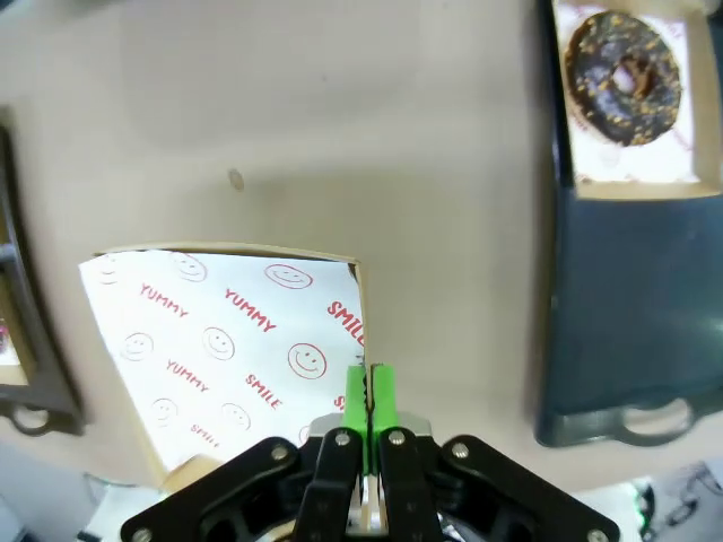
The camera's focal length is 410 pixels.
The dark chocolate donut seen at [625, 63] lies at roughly 7.8 in from the camera.
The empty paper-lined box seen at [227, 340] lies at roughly 6.0 in from the camera.
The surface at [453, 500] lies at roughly 3.7 in from the camera.
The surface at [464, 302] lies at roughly 12.0 in from the camera.
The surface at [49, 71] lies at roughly 10.5 in from the camera.
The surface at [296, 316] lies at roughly 5.7 in from the camera.
